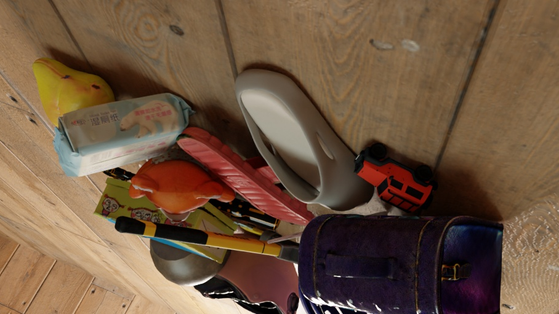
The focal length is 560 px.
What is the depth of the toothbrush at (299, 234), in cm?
82.9
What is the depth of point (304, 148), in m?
0.652
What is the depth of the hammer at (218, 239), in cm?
84.2
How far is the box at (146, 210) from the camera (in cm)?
98.1
